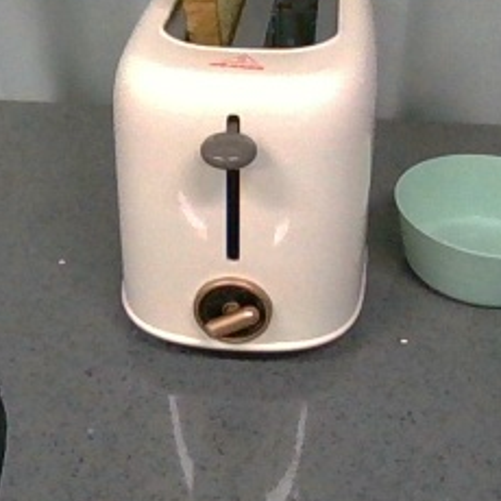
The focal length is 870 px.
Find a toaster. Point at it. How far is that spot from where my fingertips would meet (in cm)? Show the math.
Where the fingertips would meet: pixel (341, 407), depth ~ 10.2 cm
Toaster: pixel (245, 140), depth ~ 37.6 cm
Forward = object depth - fingertip depth = 37.6 - 10.2 = 27.4 cm
Right of the fingertips ~ -1.7 cm
Down from the fingertips ~ -5.7 cm
Straight-line distance = sqrt(forward**2 + right**2 + down**2) = sqrt(27.4**2 + (-1.7)**2 + (-5.7)**2) = 28.0 cm
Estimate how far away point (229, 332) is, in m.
0.43
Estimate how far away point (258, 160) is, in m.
0.39
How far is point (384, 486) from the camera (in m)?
0.40
